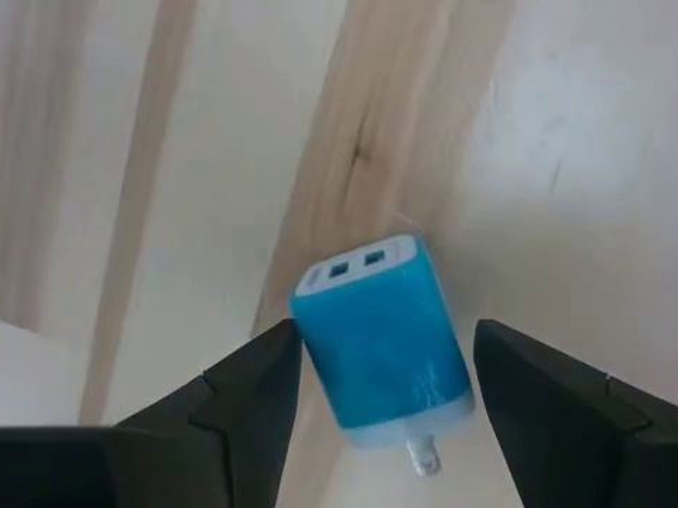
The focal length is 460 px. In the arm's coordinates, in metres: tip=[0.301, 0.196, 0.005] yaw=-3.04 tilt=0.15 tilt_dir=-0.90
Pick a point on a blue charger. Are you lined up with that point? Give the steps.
Blue charger: pixel (367, 304)
Spot straight below the gripper: (390, 335)
Gap right in the image: about -0.005 m
Gap up in the image: about 0.012 m
Image right, in the arm's axes = (cos(yaw), sin(yaw)) = (cos(-3.04), sin(-3.04)) = (-0.995, -0.101)
Image up, in the arm's axes = (-sin(yaw), cos(yaw)) = (0.101, -0.995)
Move = gap right * image right + gap up * image up = -0.005 * (-0.995, -0.101) + 0.012 * (0.101, -0.995) = (0.006, -0.011) m
Target = tip + move = (0.301, 0.196) + (0.006, -0.011) = (0.307, 0.185) m
Length of the move = sqrt(0.006^2 + (-0.011)^2) = 0.013 m
Lined up (within 0.02 m)? 0.013 < 0.02, so yes
